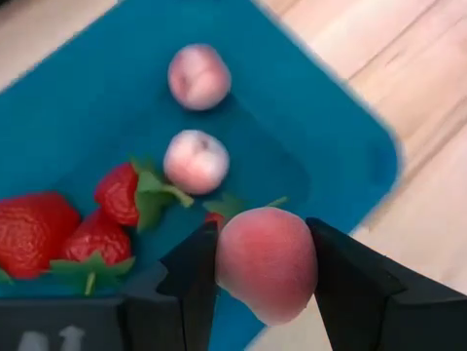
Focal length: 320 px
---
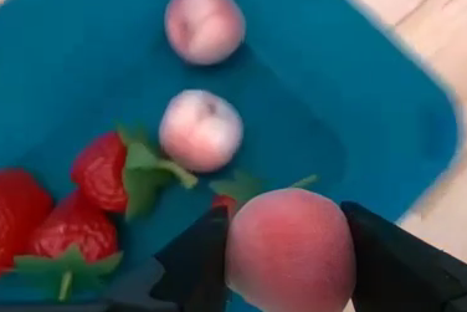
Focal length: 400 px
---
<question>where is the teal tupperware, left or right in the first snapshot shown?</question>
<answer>Left</answer>
